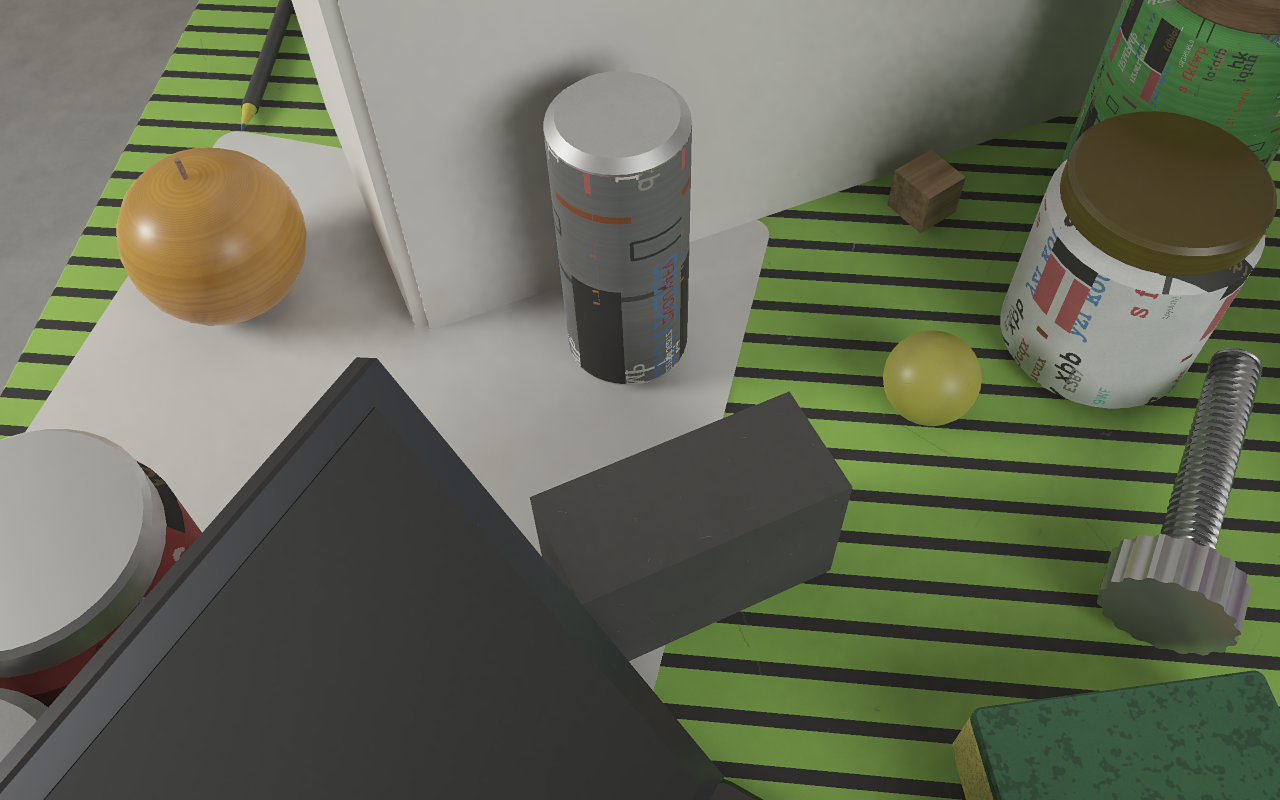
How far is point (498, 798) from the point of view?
1.040 feet

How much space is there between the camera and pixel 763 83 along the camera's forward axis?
19.06 inches

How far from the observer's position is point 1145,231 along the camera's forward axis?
0.411 meters

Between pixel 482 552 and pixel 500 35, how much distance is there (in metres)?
0.201

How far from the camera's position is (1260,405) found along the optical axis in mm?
488

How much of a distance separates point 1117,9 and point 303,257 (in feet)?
1.308

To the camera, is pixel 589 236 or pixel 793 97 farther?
pixel 793 97

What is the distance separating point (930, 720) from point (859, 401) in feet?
0.462

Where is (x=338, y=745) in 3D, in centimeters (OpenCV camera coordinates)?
(-7.3, 8.4, 27.8)

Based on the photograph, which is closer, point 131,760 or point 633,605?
point 131,760

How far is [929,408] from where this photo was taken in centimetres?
46.1

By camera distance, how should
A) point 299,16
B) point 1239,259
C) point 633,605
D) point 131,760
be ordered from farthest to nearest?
point 299,16
point 1239,259
point 633,605
point 131,760

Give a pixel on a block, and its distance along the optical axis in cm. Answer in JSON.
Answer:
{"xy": [696, 525], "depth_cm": 38.7}

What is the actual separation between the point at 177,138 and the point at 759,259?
312 mm

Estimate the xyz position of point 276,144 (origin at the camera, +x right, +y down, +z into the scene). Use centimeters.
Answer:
(-18.9, -13.2, 59.1)

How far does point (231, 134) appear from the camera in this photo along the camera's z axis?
0.596 m

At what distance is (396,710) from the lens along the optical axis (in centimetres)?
29.0

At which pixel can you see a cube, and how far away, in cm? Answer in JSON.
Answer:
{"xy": [925, 191], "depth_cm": 53.1}

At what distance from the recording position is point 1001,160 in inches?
22.61
